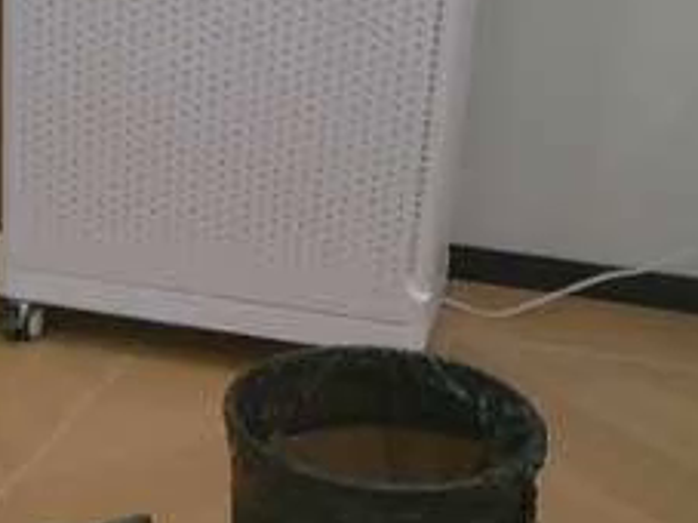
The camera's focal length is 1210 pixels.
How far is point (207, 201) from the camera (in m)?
1.476
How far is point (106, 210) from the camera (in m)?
1.501
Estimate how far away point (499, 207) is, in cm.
193.6
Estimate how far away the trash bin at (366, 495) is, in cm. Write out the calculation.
Physical size ≈ 20.6 cm
Edge pixels: (232, 495), (536, 495)
Size in pixels = 536 - 232 = 304 px
Depth = focal length * physical size / size in pixels = 1210 * 20.6 / 304 = 82.0 cm
